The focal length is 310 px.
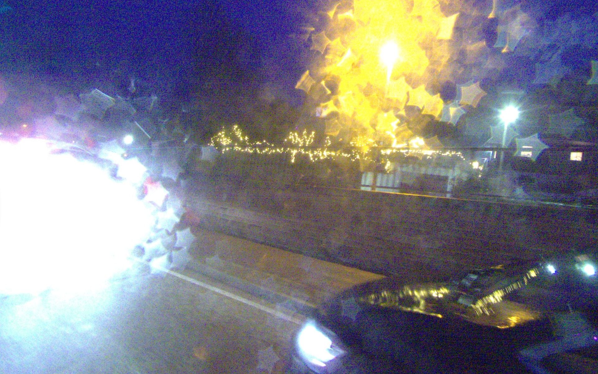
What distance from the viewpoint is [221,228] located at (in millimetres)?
9180

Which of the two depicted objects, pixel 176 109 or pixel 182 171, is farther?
pixel 176 109

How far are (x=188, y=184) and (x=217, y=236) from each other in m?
2.44

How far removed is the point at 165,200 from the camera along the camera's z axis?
37.3 ft

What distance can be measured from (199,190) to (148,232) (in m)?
2.72

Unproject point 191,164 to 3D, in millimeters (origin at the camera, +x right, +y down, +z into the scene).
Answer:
(-3836, -758, 10999)

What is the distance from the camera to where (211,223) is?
939 cm

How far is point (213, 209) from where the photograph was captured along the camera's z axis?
375 inches

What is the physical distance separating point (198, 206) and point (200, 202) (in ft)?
0.51

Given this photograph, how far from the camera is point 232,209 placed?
29.6 feet

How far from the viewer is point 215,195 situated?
9533mm

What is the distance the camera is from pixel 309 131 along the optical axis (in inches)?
795

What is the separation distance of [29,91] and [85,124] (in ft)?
2.32

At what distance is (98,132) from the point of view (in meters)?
4.56

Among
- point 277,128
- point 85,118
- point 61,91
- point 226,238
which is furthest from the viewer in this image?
point 277,128

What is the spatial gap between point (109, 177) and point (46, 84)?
1.37 meters

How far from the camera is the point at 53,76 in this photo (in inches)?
153

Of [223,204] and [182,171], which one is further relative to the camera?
[182,171]

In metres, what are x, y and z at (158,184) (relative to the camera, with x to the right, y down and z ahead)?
(-5.35, -0.09, 11.77)

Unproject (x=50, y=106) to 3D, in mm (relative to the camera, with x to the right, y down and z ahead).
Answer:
(-3190, -988, 3992)

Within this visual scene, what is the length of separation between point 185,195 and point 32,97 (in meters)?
6.87

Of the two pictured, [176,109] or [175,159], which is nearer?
[175,159]

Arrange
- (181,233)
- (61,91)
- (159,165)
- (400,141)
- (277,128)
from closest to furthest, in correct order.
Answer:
(61,91)
(181,233)
(159,165)
(400,141)
(277,128)
